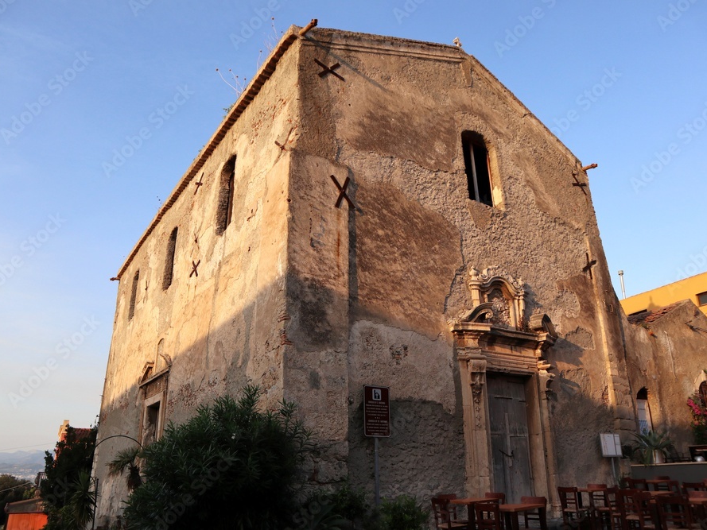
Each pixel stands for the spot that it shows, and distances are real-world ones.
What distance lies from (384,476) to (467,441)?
1403 millimetres

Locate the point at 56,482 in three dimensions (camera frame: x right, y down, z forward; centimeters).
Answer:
(-778, 570, 1482)

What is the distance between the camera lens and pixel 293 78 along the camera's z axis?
813 cm

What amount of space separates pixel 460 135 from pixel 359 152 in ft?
7.66

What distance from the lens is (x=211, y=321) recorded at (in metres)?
9.01

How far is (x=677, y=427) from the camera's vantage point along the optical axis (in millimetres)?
11202

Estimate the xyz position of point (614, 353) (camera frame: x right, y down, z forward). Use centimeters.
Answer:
(469, 159, 1013)

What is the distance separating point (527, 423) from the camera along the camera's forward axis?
8.55 meters

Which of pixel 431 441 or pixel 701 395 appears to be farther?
pixel 701 395

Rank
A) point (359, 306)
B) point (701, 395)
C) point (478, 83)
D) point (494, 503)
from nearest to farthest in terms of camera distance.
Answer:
point (494, 503) → point (359, 306) → point (478, 83) → point (701, 395)

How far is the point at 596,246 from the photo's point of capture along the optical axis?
1113cm

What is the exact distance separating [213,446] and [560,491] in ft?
14.7

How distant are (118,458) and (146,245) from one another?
17.7ft

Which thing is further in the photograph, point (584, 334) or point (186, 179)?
point (186, 179)

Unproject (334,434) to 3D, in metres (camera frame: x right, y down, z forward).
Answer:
(-0.22, 1.93, 6.45)

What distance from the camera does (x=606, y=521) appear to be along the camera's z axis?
24.8 ft

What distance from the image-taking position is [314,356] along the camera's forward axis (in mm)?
6624

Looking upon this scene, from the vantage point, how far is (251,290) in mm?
7720

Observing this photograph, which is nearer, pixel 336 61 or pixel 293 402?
pixel 293 402

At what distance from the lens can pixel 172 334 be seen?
10.9m

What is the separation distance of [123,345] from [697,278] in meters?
18.6

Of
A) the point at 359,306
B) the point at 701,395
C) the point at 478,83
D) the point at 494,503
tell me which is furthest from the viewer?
the point at 701,395

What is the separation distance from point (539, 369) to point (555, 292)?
1.68 metres
